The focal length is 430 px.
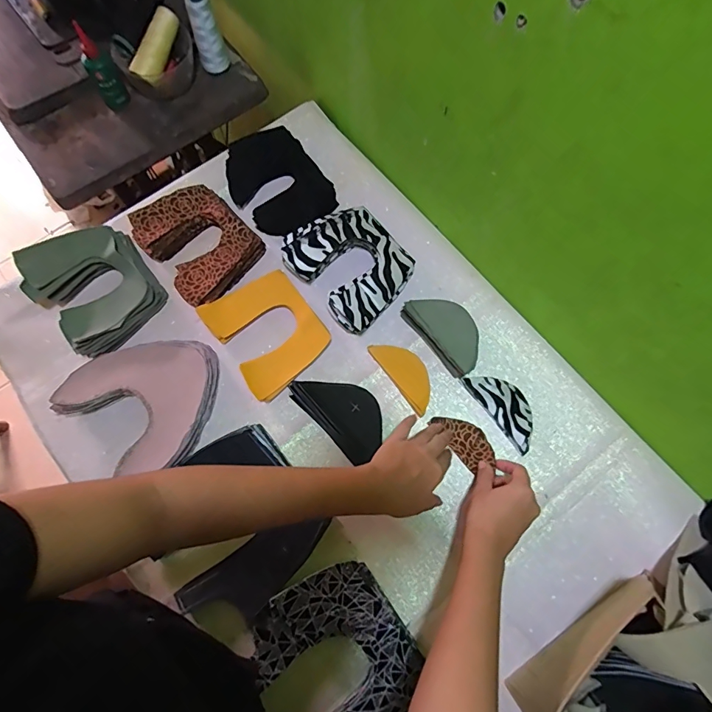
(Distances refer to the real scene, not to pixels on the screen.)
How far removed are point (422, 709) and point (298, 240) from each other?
52.1cm

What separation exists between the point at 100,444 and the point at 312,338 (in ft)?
1.058

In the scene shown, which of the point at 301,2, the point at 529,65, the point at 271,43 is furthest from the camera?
the point at 271,43

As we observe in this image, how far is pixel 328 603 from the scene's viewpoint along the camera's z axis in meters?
0.464

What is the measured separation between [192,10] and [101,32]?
0.225 meters

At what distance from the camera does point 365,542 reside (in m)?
0.512

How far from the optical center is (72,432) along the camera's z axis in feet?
1.839

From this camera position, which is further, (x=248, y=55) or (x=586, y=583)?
(x=248, y=55)

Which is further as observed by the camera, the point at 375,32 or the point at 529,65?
the point at 375,32

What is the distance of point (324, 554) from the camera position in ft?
1.654

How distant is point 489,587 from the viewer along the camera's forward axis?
40.4 centimetres

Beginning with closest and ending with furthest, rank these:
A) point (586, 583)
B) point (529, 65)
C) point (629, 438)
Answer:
point (529, 65) → point (586, 583) → point (629, 438)

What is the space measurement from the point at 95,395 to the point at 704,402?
67.6 cm

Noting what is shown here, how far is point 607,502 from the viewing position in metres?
0.530

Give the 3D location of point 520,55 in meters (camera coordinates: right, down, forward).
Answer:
(0.143, -0.262, 0.396)

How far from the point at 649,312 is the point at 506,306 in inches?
7.95

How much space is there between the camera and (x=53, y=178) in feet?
2.290

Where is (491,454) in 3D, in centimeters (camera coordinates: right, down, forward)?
(16.8, 12.4, 54.4)

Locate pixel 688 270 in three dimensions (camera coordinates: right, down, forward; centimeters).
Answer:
(28.6, -7.3, 38.8)

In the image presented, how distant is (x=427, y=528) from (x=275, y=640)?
0.211 meters

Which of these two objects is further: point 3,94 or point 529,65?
point 3,94

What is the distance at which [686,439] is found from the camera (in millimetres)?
506

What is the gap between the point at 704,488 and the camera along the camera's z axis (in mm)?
523
